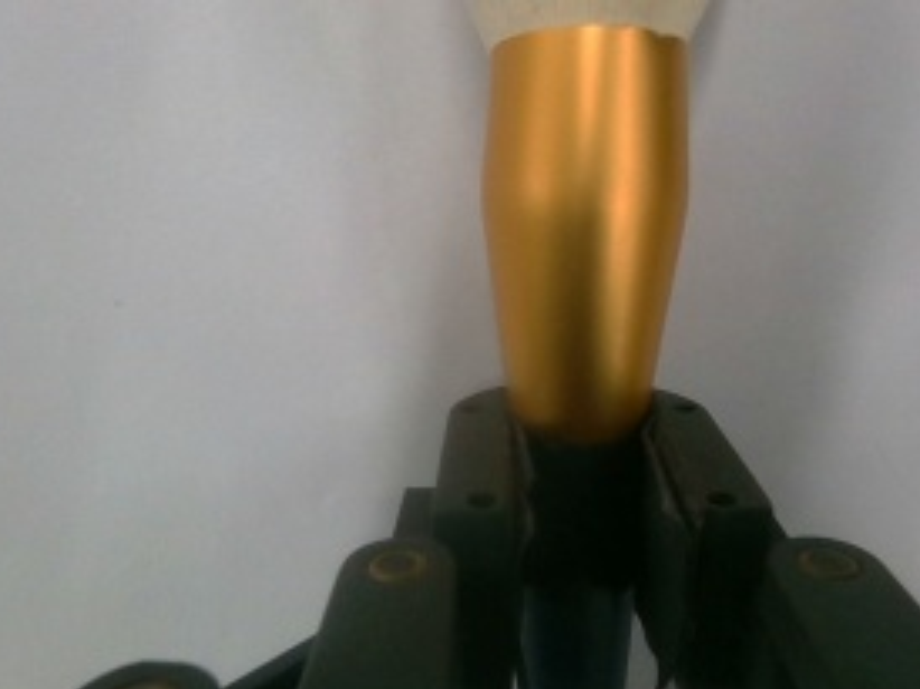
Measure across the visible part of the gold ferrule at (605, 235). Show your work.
Actual span ~ 2.1 cm
Edges: (488, 235), (679, 235)
Span in the image = 679 - 488 = 191 px
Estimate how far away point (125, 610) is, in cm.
11.1
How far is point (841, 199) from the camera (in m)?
0.11
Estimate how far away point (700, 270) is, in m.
0.11
